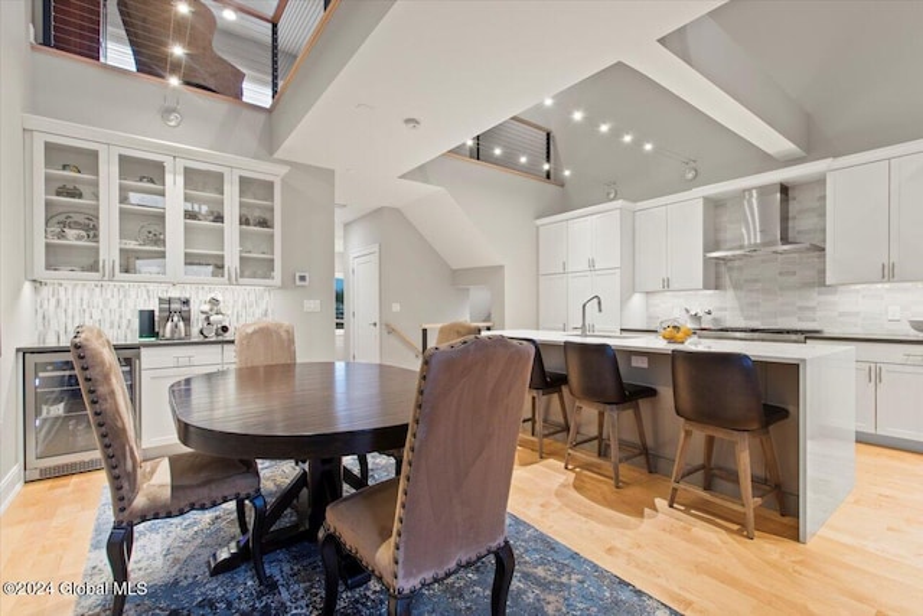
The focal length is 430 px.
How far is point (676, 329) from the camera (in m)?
2.922
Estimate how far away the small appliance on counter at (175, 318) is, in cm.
360.0
